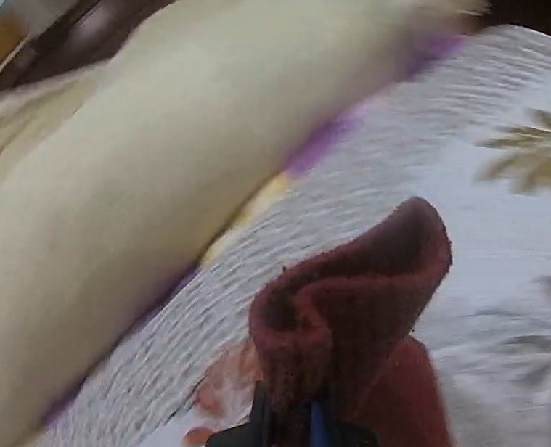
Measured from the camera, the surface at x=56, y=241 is 55.0 centimetres away.
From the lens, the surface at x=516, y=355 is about 25.3 centimetres away.
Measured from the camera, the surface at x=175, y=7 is 98.2 centimetres away.
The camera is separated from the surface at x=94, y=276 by 56.5 centimetres.
